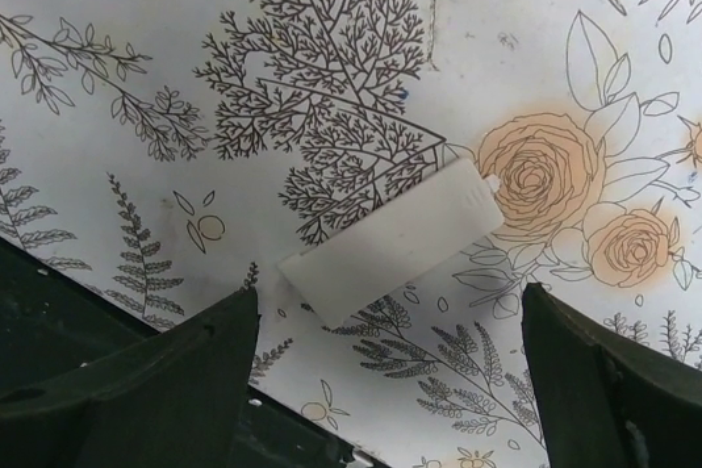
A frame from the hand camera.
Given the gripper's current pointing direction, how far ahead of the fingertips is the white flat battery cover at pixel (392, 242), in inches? 0.5
